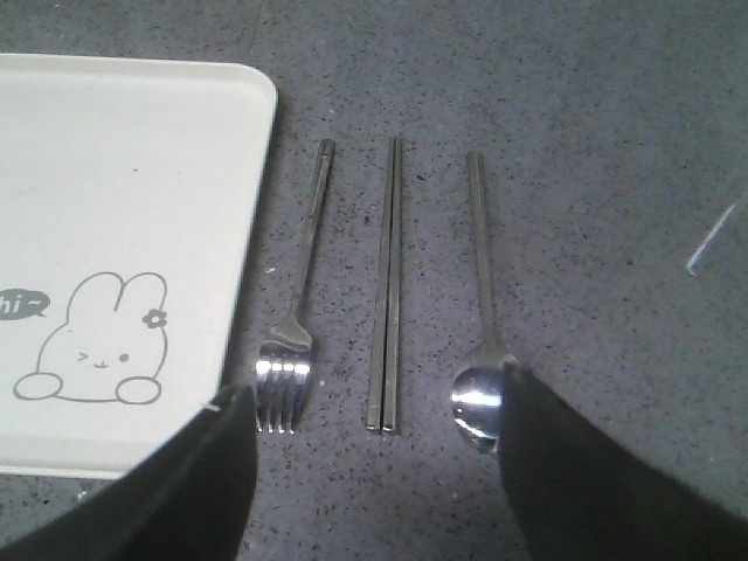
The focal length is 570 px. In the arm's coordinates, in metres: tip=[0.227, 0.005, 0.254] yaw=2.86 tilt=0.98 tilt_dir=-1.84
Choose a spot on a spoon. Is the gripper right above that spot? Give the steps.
Spoon: pixel (476, 388)
Going straight down, the gripper lands at: (396, 553)
Offset right in the image: about 0.040 m
Offset up in the image: about 0.069 m
Image right, in the arm's axes = (cos(yaw), sin(yaw)) = (cos(2.86), sin(2.86)) = (-0.961, 0.278)
Image up, in the arm's axes = (-sin(yaw), cos(yaw)) = (-0.278, -0.961)
Move = offset right * image right + offset up * image up = 0.040 * (-0.961, 0.278) + 0.069 * (-0.278, -0.961) = (-0.058, -0.055) m
New position = tip + move = (0.227, 0.005) + (-0.058, -0.055) = (0.169, -0.050) m
Length of the move = sqrt((-0.058)^2 + (-0.055)^2) = 0.080 m
Lined up (within 0.02 m)? 0.080 >= 0.02, so no
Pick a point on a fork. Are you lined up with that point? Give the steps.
Fork: pixel (284, 361)
Going straight down, the gripper lands at: (396, 553)
Offset right in the image: about -0.051 m
Offset up in the image: about 0.082 m
Image right, in the arm's axes = (cos(yaw), sin(yaw)) = (cos(2.86), sin(2.86)) = (-0.961, 0.278)
Image up, in the arm's axes = (-sin(yaw), cos(yaw)) = (-0.278, -0.961)
Move = offset right * image right + offset up * image up = -0.051 * (-0.961, 0.278) + 0.082 * (-0.278, -0.961) = (0.026, -0.093) m
New position = tip + move = (0.227, 0.005) + (0.026, -0.093) = (0.253, -0.088) m
Length of the move = sqrt(0.026^2 + (-0.093)^2) = 0.097 m
Lined up (within 0.02 m)? 0.097 >= 0.02, so no
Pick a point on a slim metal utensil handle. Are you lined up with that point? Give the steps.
Slim metal utensil handle: pixel (476, 170)
Going straight down, the gripper lands at: (396, 553)
Offset right in the image: about 0.056 m
Offset up in the image: about 0.207 m
Image right, in the arm's axes = (cos(yaw), sin(yaw)) = (cos(2.86), sin(2.86)) = (-0.961, 0.278)
Image up, in the arm's axes = (-sin(yaw), cos(yaw)) = (-0.278, -0.961)
Move = offset right * image right + offset up * image up = 0.056 * (-0.961, 0.278) + 0.207 * (-0.278, -0.961) = (-0.111, -0.183) m
New position = tip + move = (0.227, 0.005) + (-0.111, -0.183) = (0.116, -0.178) m
Length of the move = sqrt((-0.111)^2 + (-0.183)^2) = 0.214 m
Lined up (within 0.02 m)? 0.214 >= 0.02, so no
